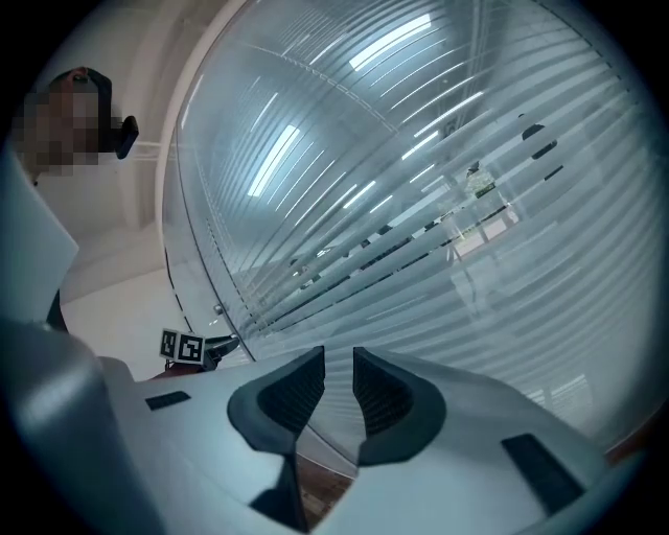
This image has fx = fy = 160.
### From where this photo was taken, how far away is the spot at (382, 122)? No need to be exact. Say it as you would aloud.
thirteen centimetres

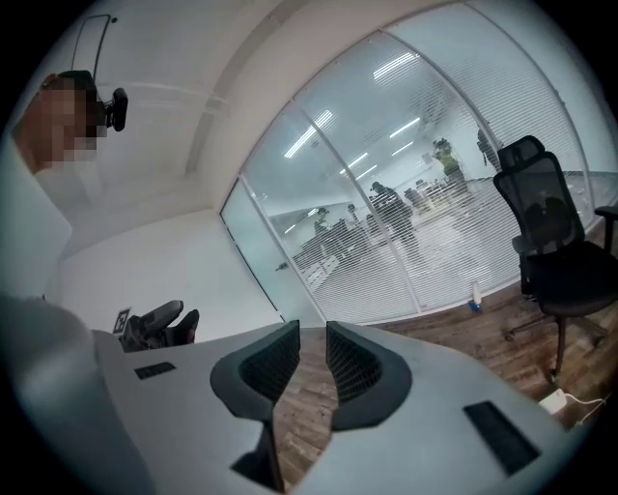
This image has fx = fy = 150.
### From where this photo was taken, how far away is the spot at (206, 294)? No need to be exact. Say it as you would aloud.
one hundred sixty-one centimetres

